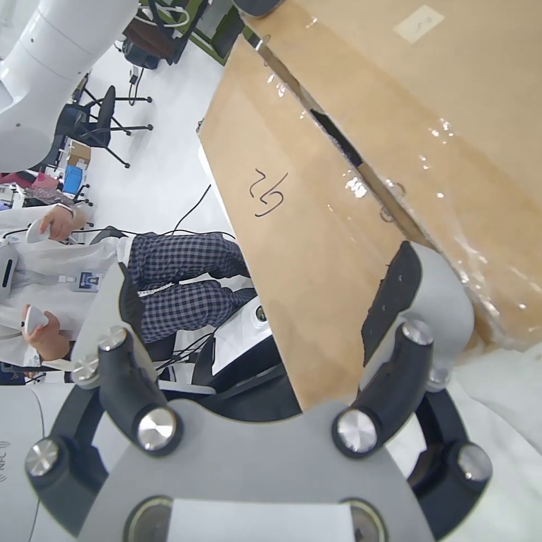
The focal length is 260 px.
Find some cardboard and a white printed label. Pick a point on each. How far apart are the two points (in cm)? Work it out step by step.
Cardboard: pixel (482, 90), depth ≈ 11.4 cm
White printed label: pixel (425, 17), depth ≈ 13.5 cm
Offset across the image ≈ 5.7 cm
Depth offset = 13.5 − 11.4 = 2.1 cm
Total distance = √(offset across the image² + depth offset²) = √(5.7² + 2.1²) = 6.1 cm
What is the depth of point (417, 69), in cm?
13.6
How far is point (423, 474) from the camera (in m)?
0.062
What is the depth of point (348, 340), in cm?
15.5
